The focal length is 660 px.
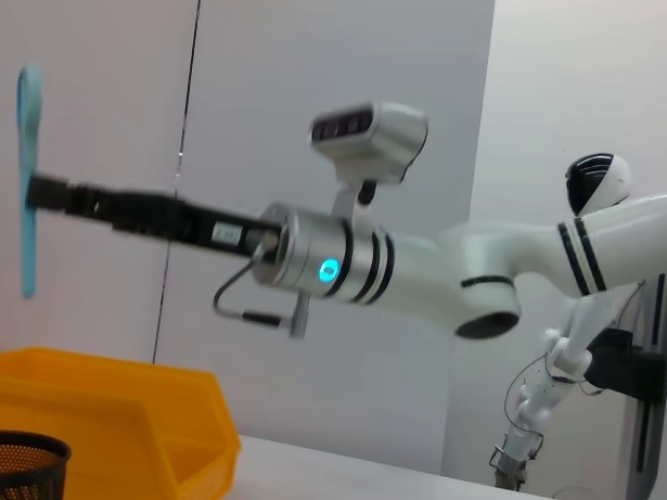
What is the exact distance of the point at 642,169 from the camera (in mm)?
2308

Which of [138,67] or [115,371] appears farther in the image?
[138,67]

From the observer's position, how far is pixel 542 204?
236.0cm

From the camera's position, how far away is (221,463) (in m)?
0.55

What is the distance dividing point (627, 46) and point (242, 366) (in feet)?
6.64

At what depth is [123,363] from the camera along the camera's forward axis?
60.9 centimetres

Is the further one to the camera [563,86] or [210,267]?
[563,86]

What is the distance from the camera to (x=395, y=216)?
86.9cm

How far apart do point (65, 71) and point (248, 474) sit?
1.512 feet

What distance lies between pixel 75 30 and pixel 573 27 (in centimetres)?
208.3

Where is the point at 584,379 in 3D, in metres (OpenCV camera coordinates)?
(0.685, 0.354, 1.823)

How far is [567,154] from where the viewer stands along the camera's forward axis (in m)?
2.35

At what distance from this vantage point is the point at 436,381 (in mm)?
849

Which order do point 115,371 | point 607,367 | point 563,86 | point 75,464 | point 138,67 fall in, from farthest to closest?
point 563,86 → point 607,367 → point 138,67 → point 115,371 → point 75,464

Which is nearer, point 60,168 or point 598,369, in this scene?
point 60,168

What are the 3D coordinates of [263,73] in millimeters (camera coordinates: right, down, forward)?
(-97, -243, 913)

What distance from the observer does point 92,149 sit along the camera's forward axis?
2.418 ft

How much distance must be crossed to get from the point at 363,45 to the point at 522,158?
5.301 ft

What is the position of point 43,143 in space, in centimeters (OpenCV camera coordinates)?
(-28.7, -10.5, 66.0)

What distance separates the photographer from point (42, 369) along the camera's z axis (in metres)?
0.62

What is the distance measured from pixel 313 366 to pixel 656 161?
6.169ft

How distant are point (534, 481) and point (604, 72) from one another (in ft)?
4.74

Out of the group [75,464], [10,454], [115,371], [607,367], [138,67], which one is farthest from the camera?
[607,367]
